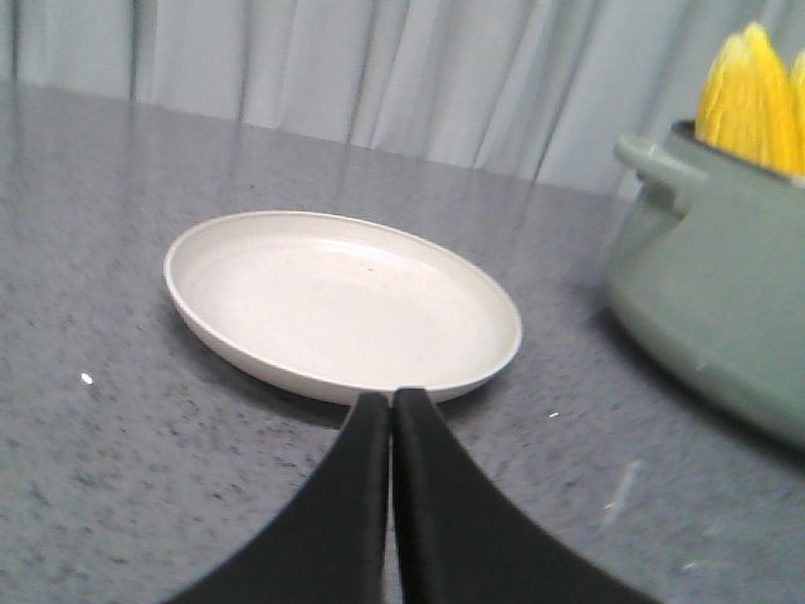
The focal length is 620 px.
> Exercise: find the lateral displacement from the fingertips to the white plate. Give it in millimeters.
24 millimeters left.
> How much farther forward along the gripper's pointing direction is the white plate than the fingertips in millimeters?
Around 235 millimeters.
